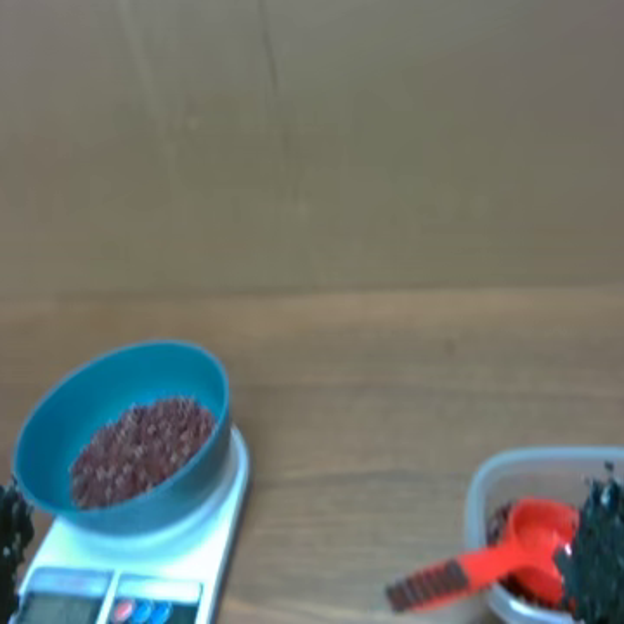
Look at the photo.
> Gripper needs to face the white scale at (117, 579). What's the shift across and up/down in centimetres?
14.1 centimeters left and 28.0 centimeters down to line up with the white scale.
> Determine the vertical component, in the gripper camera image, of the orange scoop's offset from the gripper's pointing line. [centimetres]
About 20.4 centimeters down.
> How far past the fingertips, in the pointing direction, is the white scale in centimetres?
The white scale: 21.8 centimeters.
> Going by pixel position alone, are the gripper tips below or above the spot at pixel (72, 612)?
In the image, the gripper tips are above the spot at pixel (72, 612).
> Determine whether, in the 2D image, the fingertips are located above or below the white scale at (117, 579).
In the 2D image, the fingertips are above the white scale at (117, 579).
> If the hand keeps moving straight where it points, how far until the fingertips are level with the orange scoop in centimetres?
About 19.6 centimeters, forward only.
